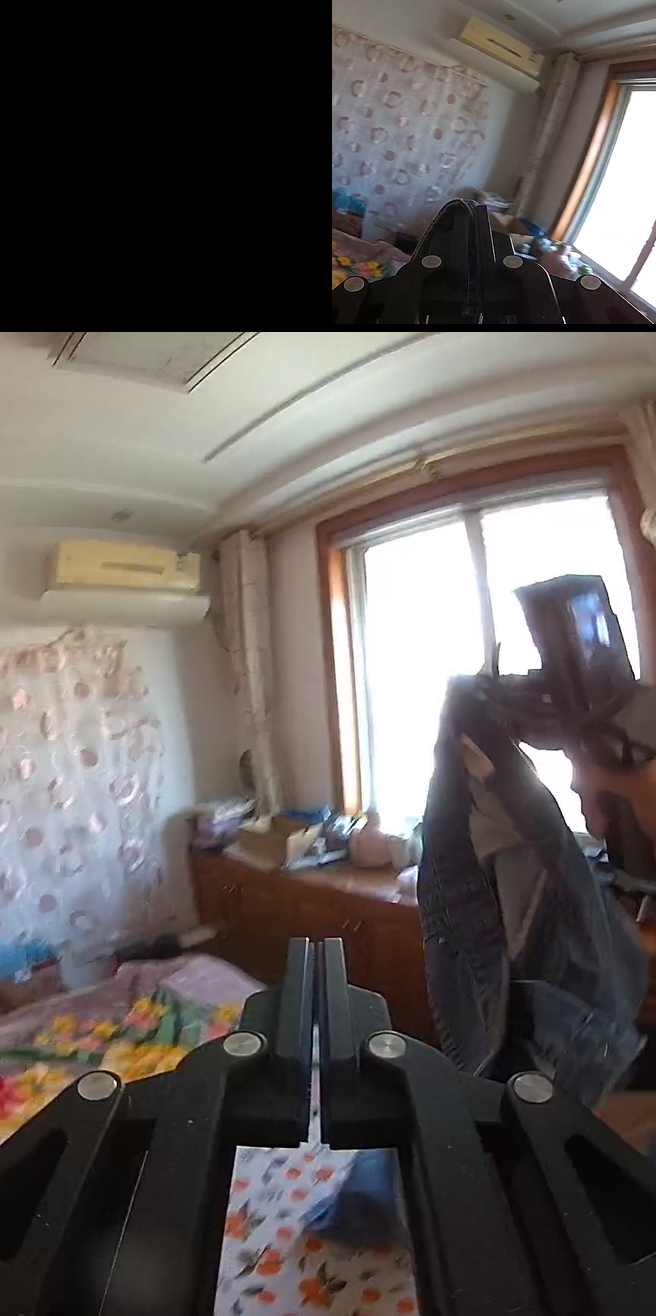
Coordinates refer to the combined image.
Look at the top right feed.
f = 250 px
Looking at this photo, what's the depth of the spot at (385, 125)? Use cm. 182.9 centimetres.
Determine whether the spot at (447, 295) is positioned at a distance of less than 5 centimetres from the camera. No.
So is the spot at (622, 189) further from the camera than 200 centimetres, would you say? No.
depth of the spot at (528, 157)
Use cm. 228.3 centimetres.
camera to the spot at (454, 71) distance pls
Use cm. 195.7 centimetres.
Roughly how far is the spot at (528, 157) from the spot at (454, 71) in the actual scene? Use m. 1.000 metres.
